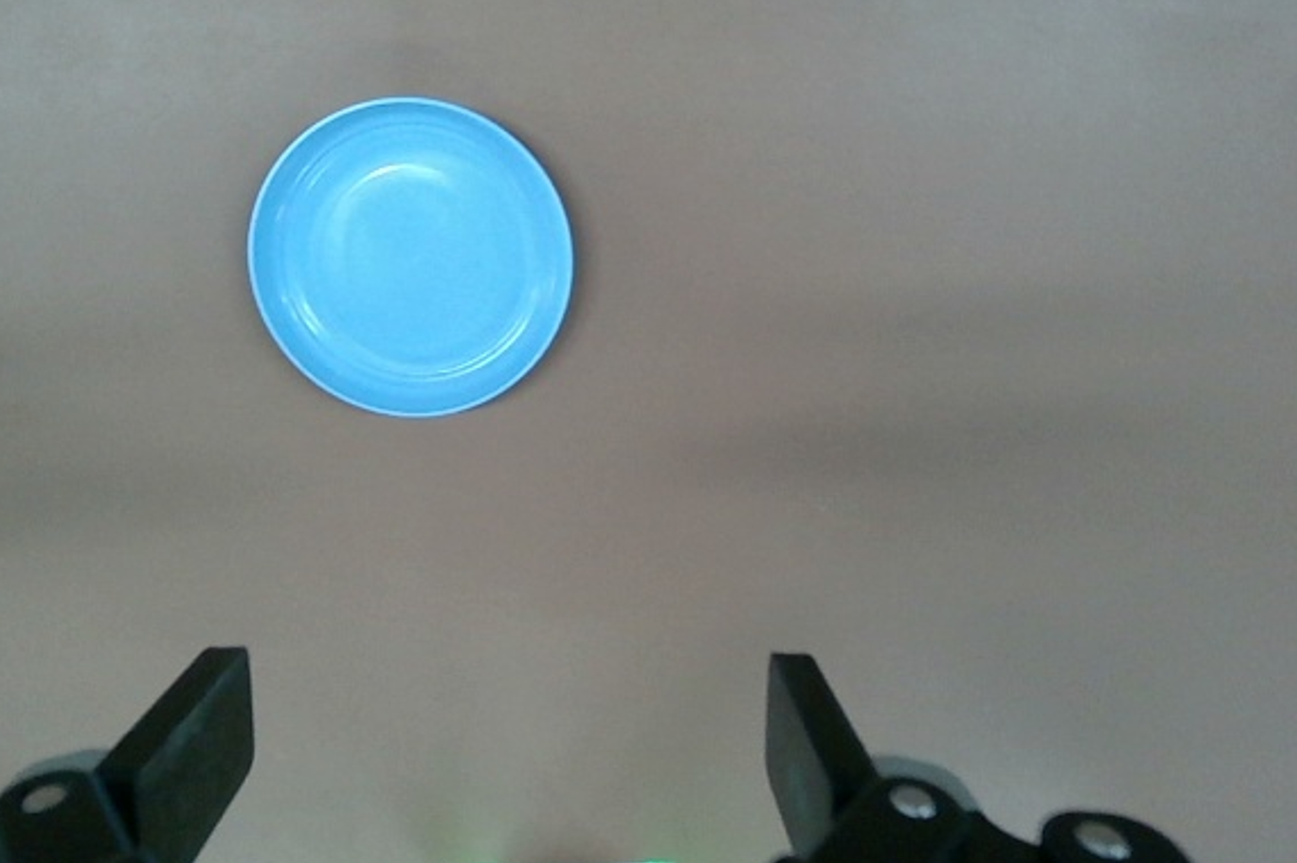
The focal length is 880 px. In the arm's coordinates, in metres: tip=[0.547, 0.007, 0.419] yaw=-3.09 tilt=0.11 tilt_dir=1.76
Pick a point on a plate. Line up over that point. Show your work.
Plate: at (409, 287)
Where the gripper would land: (541, 305)
Gap right in the picture ≈ -0.084 m
Gap up in the picture ≈ 0.011 m
Picture right, in the arm's axes = (cos(yaw), sin(yaw)) = (cos(-3.09), sin(-3.09)) = (-0.999, -0.052)
Picture up, in the arm's axes = (-sin(yaw), cos(yaw)) = (0.052, -0.999)
Move = gap right × picture right + gap up × picture up = -0.084 × (-0.999, -0.052) + 0.011 × (0.052, -0.999) = (0.084, -0.007) m
Target = tip + move = (0.547, 0.007) + (0.084, -0.007) = (0.631, 0.000) m
Length of the move = √(0.084² + (-0.007)²) = 0.084 m
Lined up to begin with (within 0.02 m)? 0.084 ≥ 0.02, so no
